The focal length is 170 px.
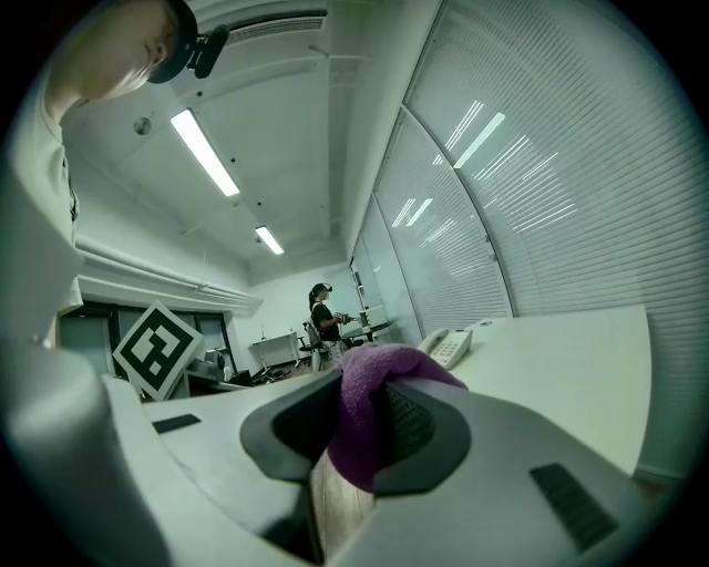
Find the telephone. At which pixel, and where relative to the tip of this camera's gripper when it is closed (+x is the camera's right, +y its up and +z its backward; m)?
[448,346], offset (0.349, -0.162, -0.446)

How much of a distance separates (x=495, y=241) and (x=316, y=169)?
296.1 centimetres

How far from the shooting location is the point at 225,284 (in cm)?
342.1

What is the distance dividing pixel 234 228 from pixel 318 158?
2343mm

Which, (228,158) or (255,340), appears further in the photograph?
(255,340)

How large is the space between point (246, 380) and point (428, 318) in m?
3.126

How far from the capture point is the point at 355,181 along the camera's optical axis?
2389mm

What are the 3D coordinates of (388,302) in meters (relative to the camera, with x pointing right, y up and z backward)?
(0.514, -0.236, -2.556)

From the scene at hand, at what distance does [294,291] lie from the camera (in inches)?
184.37

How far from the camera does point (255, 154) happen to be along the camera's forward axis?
1.824 meters

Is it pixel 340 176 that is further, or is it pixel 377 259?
pixel 340 176

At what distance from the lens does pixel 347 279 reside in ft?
16.231

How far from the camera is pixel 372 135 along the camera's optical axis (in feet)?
4.628

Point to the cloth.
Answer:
(368, 415)

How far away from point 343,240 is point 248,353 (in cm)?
398.7

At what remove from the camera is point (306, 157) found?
2235 mm

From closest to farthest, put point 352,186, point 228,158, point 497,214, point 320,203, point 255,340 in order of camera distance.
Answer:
point 497,214, point 228,158, point 352,186, point 320,203, point 255,340

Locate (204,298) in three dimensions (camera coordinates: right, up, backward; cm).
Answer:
(-287.9, -20.6, -257.1)

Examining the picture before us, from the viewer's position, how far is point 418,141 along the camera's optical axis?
0.945 meters
